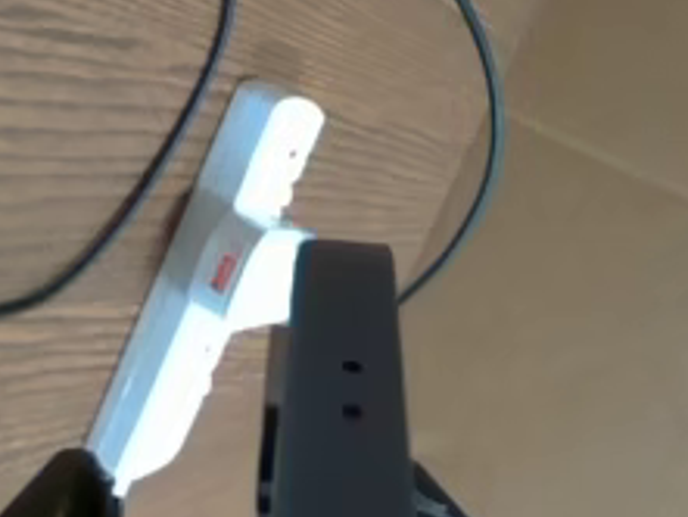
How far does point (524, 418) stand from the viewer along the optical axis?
2.699 feet

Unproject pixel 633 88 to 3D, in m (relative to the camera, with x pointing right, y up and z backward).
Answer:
(0.220, 0.131, -0.789)

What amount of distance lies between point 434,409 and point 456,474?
0.053m

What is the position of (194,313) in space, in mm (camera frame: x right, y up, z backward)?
(-72, -25, -483)

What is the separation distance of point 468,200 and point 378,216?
14.4 centimetres

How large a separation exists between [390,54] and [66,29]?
0.296 meters

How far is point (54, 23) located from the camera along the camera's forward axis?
1.108 ft

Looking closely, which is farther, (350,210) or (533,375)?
(533,375)

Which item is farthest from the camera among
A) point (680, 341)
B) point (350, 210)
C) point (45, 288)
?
point (680, 341)

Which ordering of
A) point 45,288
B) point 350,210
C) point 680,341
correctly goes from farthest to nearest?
point 680,341
point 350,210
point 45,288

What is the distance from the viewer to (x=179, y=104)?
1.414ft

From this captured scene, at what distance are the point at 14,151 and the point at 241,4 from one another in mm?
134

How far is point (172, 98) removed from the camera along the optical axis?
1.389 ft

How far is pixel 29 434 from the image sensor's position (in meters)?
0.456

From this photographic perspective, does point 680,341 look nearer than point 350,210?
No

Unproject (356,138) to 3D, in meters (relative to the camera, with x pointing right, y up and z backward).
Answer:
(0.007, 0.074, -0.623)

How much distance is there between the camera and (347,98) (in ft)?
1.914

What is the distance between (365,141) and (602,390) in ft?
0.971

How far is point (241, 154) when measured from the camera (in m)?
0.463

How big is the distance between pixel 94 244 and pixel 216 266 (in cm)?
5.8

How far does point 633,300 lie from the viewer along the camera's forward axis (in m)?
0.791

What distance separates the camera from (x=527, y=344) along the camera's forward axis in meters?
0.821
